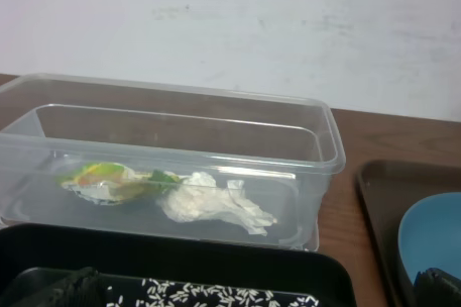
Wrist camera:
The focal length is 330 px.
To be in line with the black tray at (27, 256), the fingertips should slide 181 millimeters left.
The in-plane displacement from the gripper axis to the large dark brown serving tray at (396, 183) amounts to 169 millimeters right and 120 millimeters down.
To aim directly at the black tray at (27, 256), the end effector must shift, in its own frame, down.
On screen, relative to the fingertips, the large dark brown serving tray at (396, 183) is higher.
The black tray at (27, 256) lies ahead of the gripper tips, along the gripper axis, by 127 millimeters.
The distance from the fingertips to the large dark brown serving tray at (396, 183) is 353 millimeters.
